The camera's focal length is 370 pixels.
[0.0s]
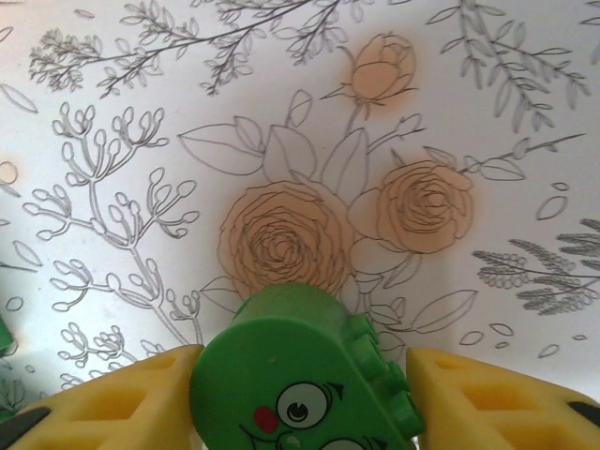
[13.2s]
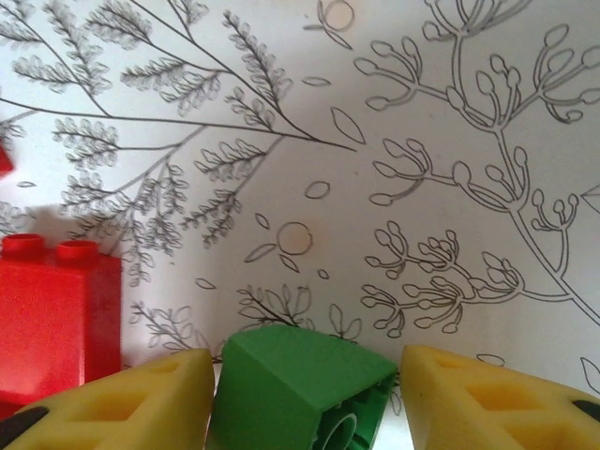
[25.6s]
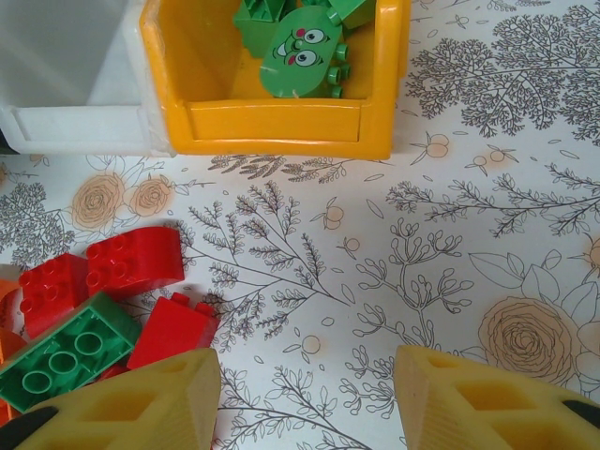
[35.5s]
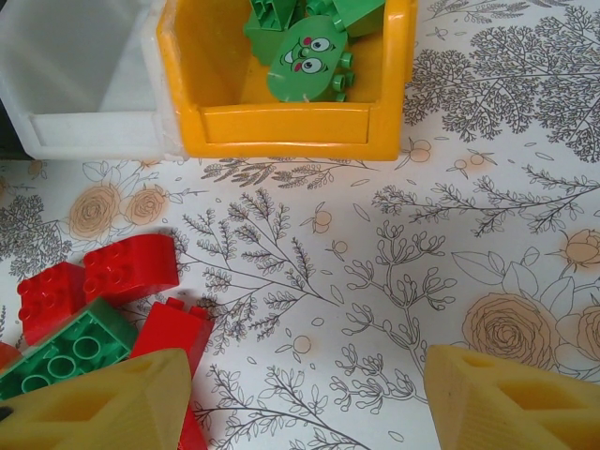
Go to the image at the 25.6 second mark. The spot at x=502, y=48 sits 212 mm from the camera.
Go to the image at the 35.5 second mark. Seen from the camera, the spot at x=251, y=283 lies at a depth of 204 mm.
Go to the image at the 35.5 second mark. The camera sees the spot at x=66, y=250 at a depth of 243 mm.
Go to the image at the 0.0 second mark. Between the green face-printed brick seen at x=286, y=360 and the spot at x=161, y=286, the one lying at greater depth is the spot at x=161, y=286.
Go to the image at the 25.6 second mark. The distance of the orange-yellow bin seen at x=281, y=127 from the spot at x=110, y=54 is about 191 mm.
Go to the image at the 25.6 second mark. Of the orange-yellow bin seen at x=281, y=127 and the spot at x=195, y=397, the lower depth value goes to the spot at x=195, y=397.
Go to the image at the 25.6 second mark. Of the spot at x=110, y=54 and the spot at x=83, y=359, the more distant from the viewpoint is the spot at x=110, y=54.
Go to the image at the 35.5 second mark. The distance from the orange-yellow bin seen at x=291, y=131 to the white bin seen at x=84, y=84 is 185 mm.
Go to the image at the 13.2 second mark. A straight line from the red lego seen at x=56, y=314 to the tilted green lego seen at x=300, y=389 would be 62 mm long.
